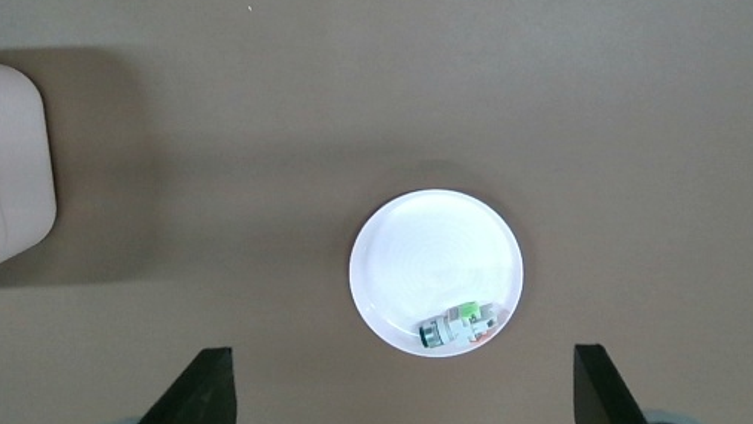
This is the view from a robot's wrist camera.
- In the real world, how wide is the pink plate, in centimeters?
- 18.6 centimeters
- Depth reading at the pink plate, in centimeters?
- 62.0 centimeters
